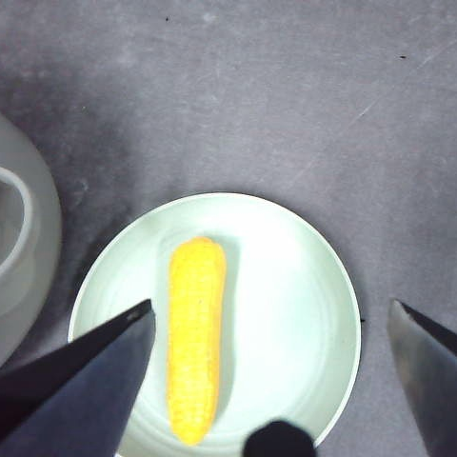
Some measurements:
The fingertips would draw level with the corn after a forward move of 12.1 centimeters.
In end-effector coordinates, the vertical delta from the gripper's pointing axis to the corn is 9.7 centimeters down.
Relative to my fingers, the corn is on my left.
